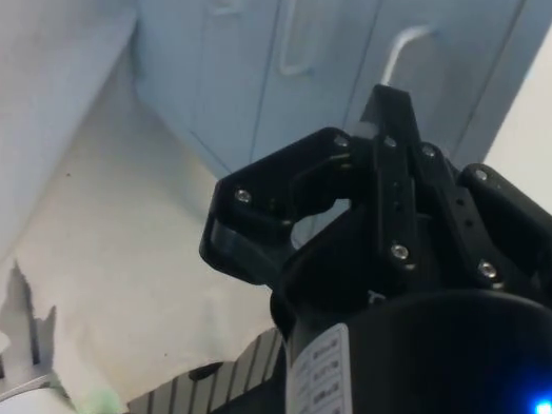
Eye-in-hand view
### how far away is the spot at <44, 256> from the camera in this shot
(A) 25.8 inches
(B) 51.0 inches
(A)

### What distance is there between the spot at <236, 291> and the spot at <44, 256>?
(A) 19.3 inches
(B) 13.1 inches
(B)

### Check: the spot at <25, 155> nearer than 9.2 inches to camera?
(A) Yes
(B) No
(B)

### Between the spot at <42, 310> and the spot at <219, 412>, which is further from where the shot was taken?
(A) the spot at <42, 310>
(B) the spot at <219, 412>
(B)

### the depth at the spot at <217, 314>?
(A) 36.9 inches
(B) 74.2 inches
(A)

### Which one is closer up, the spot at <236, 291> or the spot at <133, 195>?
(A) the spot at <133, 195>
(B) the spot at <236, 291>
(A)

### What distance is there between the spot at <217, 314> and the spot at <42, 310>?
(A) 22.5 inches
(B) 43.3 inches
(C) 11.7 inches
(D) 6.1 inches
(C)

